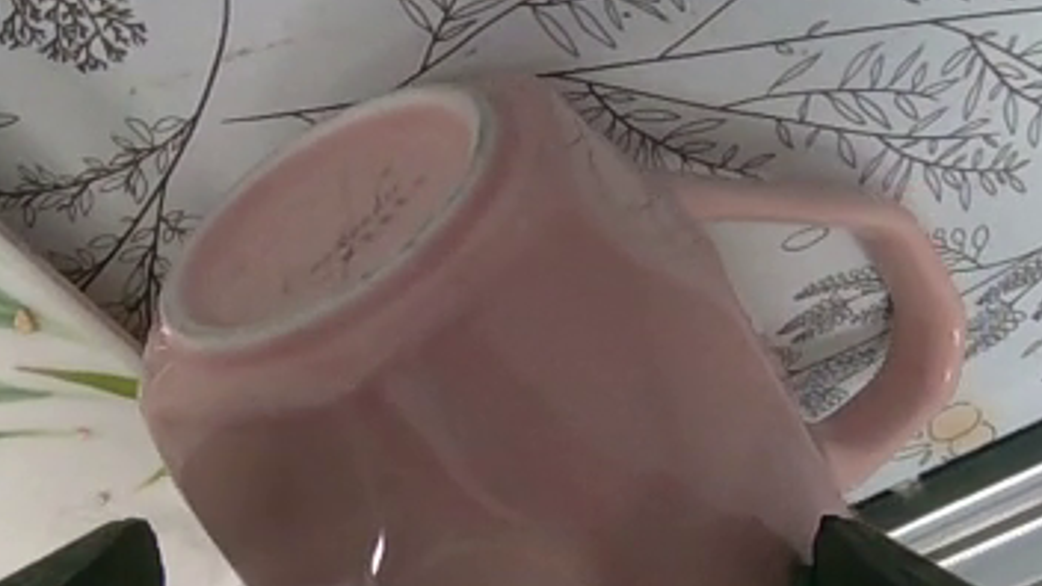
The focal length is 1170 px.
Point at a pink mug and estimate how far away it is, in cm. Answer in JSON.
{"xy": [469, 403], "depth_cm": 12.6}
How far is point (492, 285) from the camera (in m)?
0.126
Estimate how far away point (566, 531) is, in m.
0.130
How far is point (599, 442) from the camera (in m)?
0.131
